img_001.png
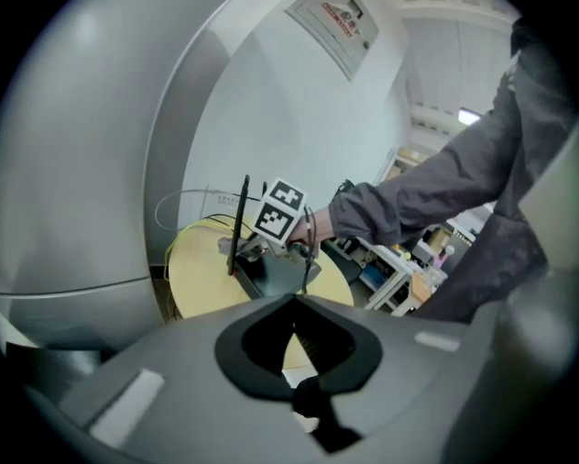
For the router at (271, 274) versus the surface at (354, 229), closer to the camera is the surface at (354, 229).
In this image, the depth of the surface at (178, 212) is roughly 46.2 centimeters.
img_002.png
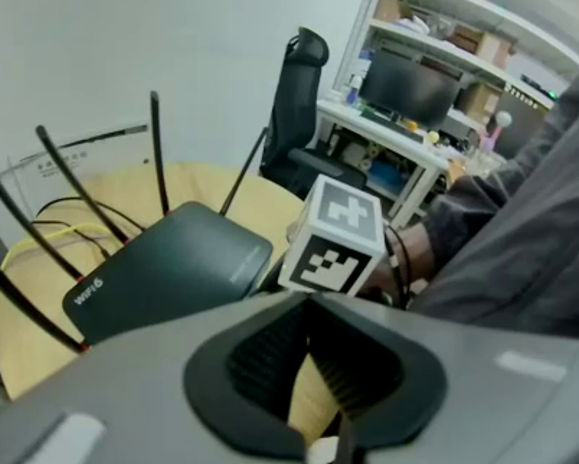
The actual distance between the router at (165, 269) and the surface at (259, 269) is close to 12.3 centimeters.
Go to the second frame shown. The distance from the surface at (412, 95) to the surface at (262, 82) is 109.2 centimeters.
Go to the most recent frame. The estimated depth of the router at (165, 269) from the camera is 26.1 centimeters.
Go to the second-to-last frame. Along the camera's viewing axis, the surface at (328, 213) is 23.5 centimeters out.
